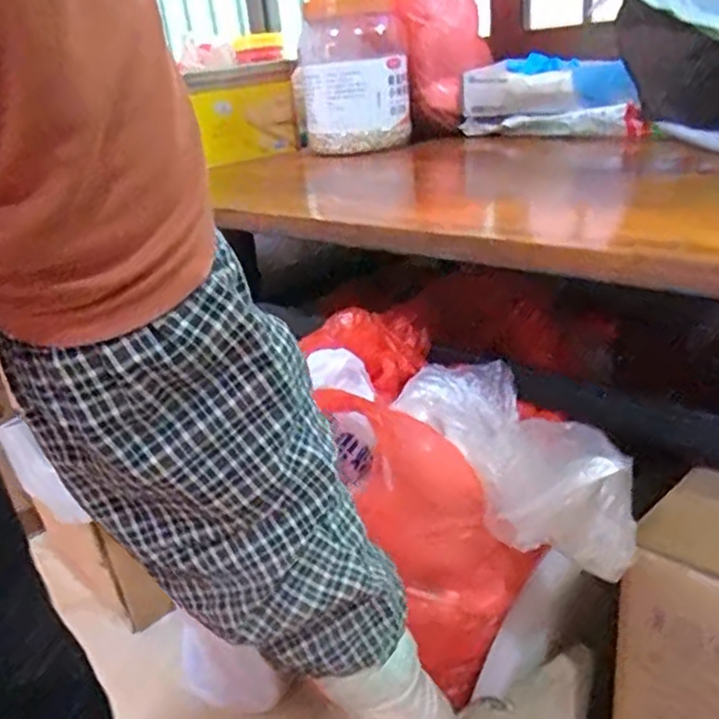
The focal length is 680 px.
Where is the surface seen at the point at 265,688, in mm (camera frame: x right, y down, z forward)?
(-135, 472, 964)

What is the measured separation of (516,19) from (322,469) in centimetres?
96.4

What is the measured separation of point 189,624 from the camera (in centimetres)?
100.4

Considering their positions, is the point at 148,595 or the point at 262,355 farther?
the point at 148,595

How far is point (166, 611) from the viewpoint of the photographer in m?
1.146

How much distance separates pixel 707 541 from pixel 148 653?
0.943m

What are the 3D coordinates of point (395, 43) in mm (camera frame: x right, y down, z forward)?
(47, -417, 899)

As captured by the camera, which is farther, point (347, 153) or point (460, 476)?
point (347, 153)

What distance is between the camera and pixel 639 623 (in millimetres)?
448

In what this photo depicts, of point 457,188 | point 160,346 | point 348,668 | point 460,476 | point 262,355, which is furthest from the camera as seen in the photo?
point 457,188

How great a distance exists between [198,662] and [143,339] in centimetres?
89.6

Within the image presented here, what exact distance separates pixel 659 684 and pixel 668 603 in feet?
0.220

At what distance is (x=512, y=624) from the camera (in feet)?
1.868

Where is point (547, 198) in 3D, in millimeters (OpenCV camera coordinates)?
(241, -206, 875)

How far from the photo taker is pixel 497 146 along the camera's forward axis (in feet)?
2.973

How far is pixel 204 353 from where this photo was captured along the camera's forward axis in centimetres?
24.9

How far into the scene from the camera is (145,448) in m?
0.264

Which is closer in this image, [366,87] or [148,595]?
[366,87]

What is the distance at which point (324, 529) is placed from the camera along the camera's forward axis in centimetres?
34.0

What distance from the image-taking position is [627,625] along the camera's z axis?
0.456 meters

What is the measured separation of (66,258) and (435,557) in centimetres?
64.5

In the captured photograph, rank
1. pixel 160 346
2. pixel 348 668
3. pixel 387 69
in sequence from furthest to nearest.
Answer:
1. pixel 387 69
2. pixel 348 668
3. pixel 160 346

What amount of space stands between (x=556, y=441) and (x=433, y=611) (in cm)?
18.8
